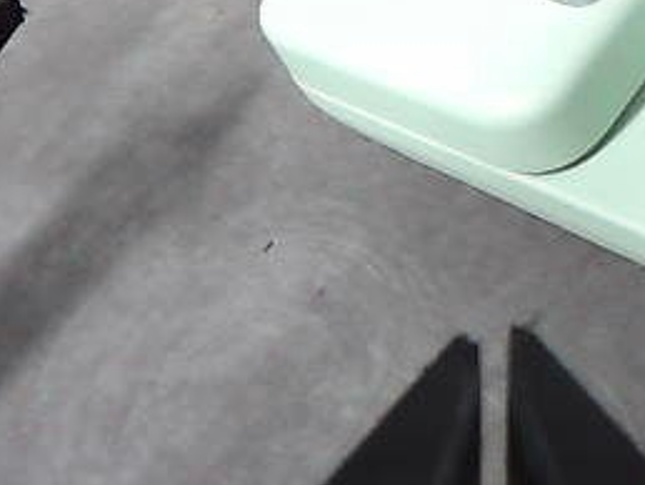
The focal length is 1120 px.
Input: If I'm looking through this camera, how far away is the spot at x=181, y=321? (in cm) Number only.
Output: 51.0
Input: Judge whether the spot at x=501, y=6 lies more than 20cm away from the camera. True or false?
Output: true
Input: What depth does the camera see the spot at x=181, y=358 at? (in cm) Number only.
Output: 49.8
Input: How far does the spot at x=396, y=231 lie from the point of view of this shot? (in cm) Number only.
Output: 47.5
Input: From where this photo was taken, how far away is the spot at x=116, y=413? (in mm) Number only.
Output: 500
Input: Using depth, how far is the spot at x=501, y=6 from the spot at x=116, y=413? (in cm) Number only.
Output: 24.0
